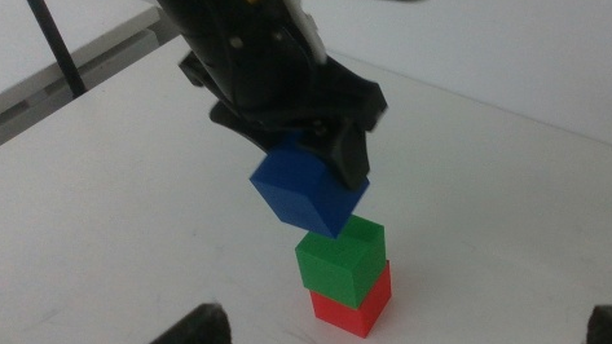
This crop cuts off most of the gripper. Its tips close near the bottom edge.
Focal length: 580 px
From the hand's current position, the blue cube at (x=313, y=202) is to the left.
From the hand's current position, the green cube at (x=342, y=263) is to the left.
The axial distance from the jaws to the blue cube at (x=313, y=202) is 23.9 cm.
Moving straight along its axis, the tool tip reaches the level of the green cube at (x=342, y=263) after 28.9 cm.
